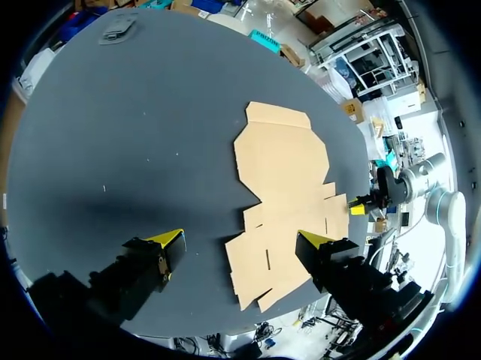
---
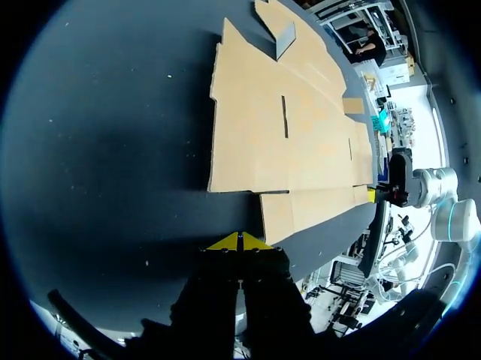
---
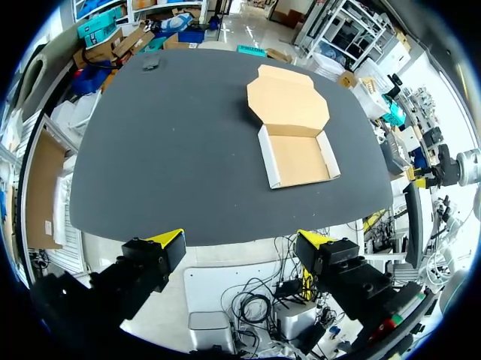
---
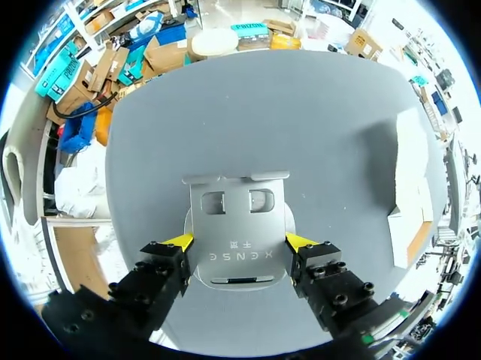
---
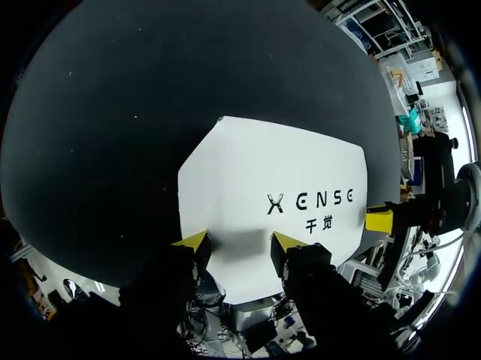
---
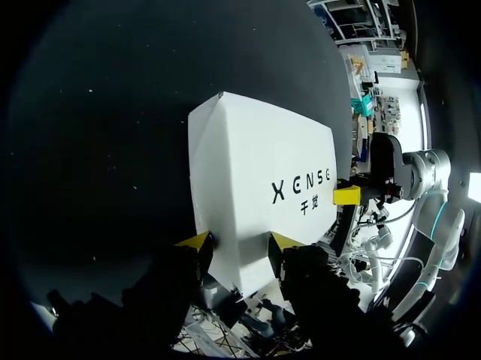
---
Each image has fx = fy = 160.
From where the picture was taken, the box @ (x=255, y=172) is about 102 mm away.
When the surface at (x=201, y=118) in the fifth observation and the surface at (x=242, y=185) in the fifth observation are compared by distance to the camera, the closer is the surface at (x=242, y=185) in the fifth observation.
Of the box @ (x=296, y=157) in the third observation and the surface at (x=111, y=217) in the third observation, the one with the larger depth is the box @ (x=296, y=157) in the third observation.
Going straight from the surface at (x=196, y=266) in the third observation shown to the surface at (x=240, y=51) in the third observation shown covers 2157 mm.
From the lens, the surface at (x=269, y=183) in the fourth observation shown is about 98 mm away.
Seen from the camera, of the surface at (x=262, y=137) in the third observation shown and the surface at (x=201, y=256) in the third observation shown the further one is the surface at (x=201, y=256) in the third observation shown.
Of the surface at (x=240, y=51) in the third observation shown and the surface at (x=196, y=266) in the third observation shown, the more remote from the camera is the surface at (x=240, y=51) in the third observation shown.
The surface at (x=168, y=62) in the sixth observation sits 86 mm from the camera.
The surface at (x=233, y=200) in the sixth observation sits 92 mm from the camera.
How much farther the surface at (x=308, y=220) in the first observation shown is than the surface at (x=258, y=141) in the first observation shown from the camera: 44 mm.
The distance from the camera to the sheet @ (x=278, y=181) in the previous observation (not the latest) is 116 mm.
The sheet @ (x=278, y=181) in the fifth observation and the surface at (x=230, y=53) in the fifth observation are 159 mm apart.
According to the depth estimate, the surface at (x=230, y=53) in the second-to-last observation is 148 mm from the camera.
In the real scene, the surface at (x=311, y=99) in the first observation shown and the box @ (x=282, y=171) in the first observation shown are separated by 263 mm, point to point.
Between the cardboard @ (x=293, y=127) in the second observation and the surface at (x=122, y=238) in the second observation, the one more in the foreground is the surface at (x=122, y=238) in the second observation.
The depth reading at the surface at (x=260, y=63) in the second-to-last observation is 160 mm.
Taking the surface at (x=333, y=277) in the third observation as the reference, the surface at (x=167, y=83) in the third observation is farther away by 328 mm.
